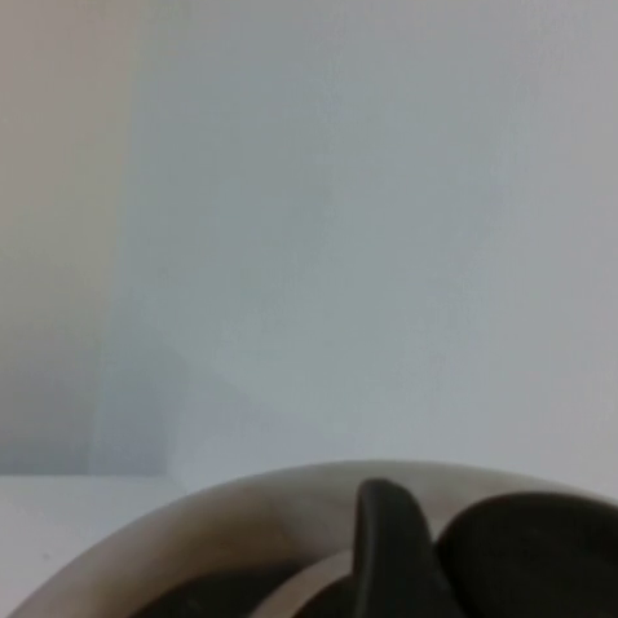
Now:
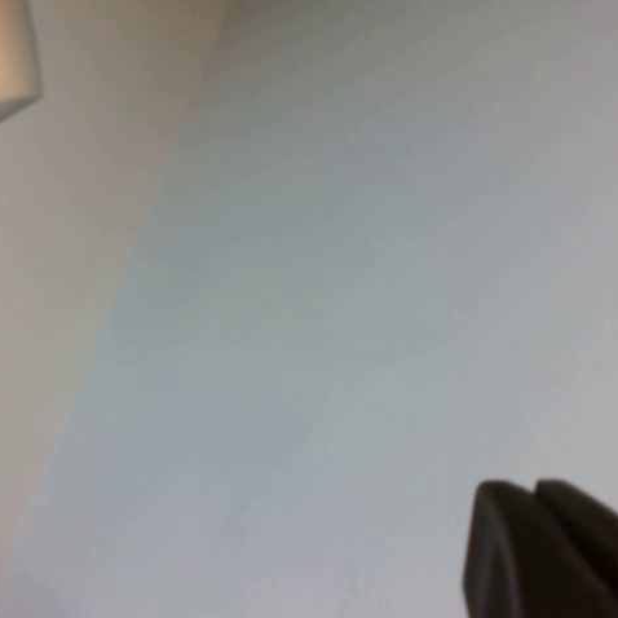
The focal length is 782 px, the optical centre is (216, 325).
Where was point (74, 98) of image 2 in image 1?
out of view
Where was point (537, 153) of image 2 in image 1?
out of view
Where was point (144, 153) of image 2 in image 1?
out of view
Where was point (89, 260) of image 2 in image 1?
out of view
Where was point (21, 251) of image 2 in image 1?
out of view
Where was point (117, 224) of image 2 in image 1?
out of view
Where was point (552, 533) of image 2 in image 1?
on the gripper
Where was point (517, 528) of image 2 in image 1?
on the gripper
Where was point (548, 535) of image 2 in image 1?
on the gripper
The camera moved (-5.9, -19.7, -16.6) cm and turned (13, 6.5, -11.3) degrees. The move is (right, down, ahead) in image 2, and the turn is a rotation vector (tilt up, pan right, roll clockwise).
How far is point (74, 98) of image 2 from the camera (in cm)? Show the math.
Same point in image 1: out of view, so can't triangulate
Depth by eye ≈ 116.5 cm
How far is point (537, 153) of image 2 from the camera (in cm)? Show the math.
Same point in image 1: out of view, so can't triangulate
Depth by eye ≈ 74.3 cm
